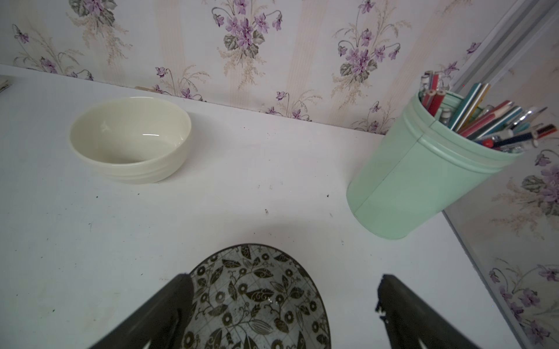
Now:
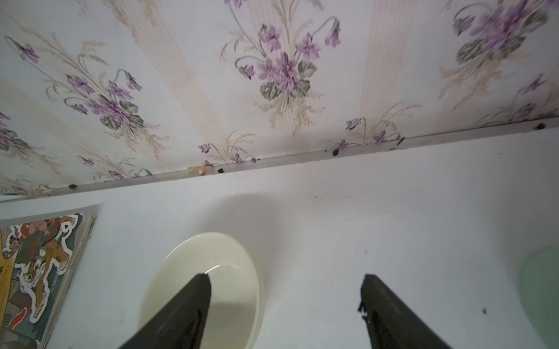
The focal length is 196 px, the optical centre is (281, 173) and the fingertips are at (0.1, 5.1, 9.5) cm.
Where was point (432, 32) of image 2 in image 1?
[328, 47]
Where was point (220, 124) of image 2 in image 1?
[183, 54]
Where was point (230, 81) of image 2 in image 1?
[204, 21]
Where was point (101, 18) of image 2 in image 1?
out of view
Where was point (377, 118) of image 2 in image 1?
[296, 97]
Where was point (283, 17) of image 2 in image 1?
out of view
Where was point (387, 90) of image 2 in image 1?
[303, 77]
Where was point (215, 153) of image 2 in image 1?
[169, 80]
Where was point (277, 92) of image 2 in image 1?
[235, 46]
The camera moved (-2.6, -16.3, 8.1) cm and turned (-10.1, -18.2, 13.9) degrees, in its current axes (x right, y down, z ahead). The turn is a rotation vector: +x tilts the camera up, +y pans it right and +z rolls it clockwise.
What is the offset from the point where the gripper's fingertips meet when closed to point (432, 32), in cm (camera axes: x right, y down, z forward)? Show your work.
Match in image 1: (328, 47)
Lens distortion: small, but non-square pixels can throw off triangulation
Depth by eye ≈ 19.4 cm
Right of the camera ≈ 14.9 cm
Down from the camera ≈ -13.1 cm
Offset = (right, down, depth) - fingertips = (14.9, -13.1, 19.4) - (0.1, 5.1, 9.5) = (14.8, -18.2, 9.9) cm
Between the fingers? no
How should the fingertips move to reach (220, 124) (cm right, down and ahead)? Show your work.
Match in image 1: (183, 54)
Lens distortion: small, but non-square pixels can throw off triangulation
Depth by eye ≈ 27.9 cm
Right of the camera ≈ -8.8 cm
Down from the camera ≈ -6.5 cm
Offset = (right, down, depth) - fingertips = (-8.8, -6.5, 27.9) - (0.1, 5.1, 9.5) = (-8.9, -11.6, 18.4) cm
Between the fingers? no
